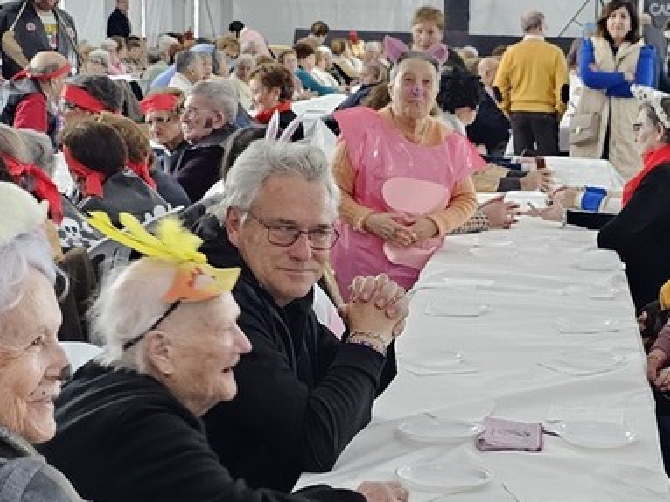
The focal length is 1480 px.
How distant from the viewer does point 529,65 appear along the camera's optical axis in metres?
10.9

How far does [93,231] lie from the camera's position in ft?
15.7

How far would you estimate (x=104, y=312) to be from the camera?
8.04ft

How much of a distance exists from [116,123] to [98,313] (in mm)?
2767

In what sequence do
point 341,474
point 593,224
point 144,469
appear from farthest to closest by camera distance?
point 593,224, point 341,474, point 144,469

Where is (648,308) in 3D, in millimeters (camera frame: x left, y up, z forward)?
(-1119, -205, 5216)

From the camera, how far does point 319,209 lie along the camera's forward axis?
3.21 metres

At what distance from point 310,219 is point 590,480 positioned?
897mm

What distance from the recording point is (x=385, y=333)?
3134 mm

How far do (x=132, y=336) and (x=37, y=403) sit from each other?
20.8 inches

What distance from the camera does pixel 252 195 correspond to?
3.21 metres

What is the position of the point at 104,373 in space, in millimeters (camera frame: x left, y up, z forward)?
(359, -193, 2381)

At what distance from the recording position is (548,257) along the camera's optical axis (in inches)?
223

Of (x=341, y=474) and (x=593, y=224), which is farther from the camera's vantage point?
(x=593, y=224)

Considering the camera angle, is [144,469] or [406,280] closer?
[144,469]

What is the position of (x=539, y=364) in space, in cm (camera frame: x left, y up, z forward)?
(-51, -29, 370)

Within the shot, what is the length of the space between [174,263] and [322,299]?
1.45 metres

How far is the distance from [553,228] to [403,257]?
4.92 ft

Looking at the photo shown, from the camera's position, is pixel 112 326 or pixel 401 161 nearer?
pixel 112 326

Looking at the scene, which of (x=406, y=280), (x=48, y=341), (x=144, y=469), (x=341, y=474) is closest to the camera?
(x=48, y=341)

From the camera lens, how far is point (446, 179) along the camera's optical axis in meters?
5.50

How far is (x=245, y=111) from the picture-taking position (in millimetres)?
9640

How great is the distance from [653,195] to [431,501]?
3227 millimetres
